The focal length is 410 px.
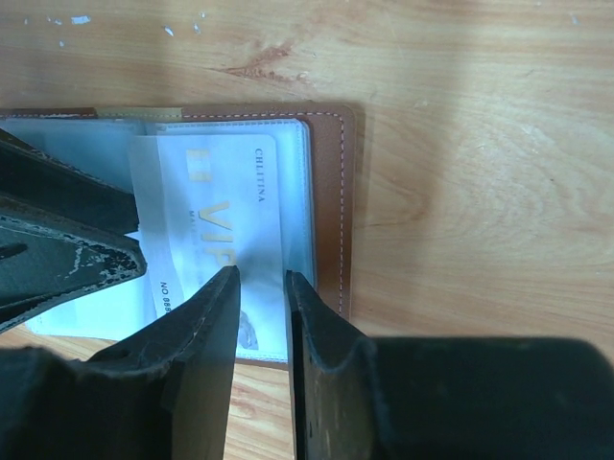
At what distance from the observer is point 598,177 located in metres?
0.119

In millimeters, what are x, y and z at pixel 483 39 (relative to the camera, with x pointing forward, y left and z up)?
(115, -48, 52)

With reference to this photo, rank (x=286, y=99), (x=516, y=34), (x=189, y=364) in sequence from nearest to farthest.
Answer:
(x=189, y=364) < (x=516, y=34) < (x=286, y=99)

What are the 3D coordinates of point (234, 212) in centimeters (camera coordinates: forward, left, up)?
(14.0, 2.5, 0.6)

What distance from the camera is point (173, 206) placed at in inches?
5.61

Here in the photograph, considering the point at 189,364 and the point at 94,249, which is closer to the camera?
the point at 189,364

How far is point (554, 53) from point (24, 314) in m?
0.169

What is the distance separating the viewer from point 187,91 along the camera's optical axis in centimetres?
14.3

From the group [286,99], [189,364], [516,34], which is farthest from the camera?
[286,99]

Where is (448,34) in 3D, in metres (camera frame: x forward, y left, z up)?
(0.117, -0.039, 0.054)

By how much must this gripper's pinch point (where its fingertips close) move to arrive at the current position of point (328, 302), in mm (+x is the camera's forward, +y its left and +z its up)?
(6, -24, -10)

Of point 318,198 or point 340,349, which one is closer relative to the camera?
point 340,349

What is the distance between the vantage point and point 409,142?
129mm

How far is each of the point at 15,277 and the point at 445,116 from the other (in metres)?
0.135

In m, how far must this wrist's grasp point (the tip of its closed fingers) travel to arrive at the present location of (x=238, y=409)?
0.077

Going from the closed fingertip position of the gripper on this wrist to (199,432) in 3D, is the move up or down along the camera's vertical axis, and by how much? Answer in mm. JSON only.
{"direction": "down", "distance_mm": 24}

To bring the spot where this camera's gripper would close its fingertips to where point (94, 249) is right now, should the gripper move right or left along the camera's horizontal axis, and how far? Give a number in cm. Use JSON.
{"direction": "left", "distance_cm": 4.8}

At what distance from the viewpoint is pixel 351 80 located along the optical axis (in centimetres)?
12.7

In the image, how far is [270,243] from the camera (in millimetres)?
142

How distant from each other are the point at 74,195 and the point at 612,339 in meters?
0.180

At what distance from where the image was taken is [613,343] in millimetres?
132

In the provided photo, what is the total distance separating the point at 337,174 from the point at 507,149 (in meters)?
0.051

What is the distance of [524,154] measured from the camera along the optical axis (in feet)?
0.399

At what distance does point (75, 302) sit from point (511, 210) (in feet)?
0.566

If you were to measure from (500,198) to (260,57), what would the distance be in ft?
0.284

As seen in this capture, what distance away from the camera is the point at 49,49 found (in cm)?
15.3

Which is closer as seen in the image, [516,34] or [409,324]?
[516,34]
